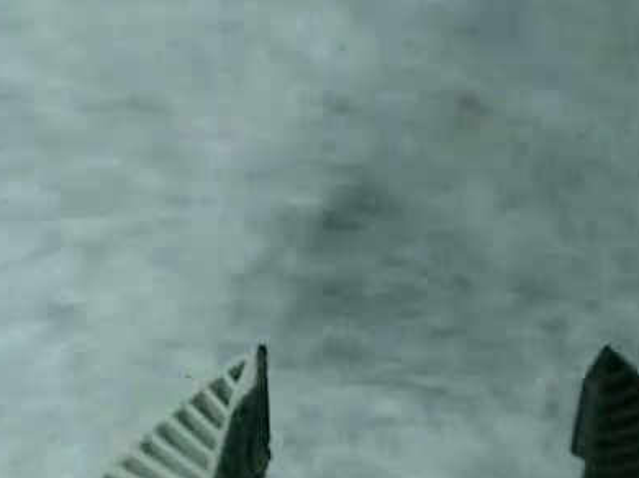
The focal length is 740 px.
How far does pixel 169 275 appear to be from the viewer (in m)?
0.132

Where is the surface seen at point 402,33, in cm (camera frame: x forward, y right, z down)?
(12.1, 1.3, -3.3)

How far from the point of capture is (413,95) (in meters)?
0.123

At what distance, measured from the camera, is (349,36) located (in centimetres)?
12.1

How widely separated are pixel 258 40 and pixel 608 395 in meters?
0.078

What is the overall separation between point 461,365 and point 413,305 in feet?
0.048

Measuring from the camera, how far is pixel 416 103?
124 mm

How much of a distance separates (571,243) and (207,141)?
0.065m

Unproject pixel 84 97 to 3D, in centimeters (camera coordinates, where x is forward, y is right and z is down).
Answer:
(12.5, -3.8, -2.3)

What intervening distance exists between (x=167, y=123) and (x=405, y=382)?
0.062 m

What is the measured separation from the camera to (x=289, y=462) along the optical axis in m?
0.139

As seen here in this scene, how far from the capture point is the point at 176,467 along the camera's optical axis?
9.7cm

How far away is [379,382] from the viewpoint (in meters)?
0.135

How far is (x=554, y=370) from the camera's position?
134 mm

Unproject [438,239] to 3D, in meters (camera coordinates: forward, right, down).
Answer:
(0.129, 0.021, 0.000)

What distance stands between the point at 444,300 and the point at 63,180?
0.069 metres

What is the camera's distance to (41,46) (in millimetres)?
123

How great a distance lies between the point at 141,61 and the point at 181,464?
65 mm
